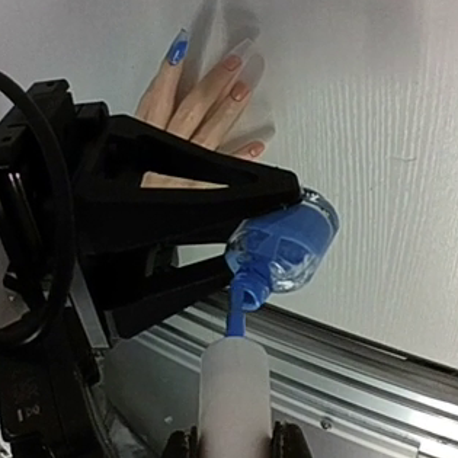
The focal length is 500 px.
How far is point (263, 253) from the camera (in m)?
0.160
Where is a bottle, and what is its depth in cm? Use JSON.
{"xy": [276, 250], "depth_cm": 16.1}
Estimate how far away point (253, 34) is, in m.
0.304
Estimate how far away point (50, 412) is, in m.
0.102
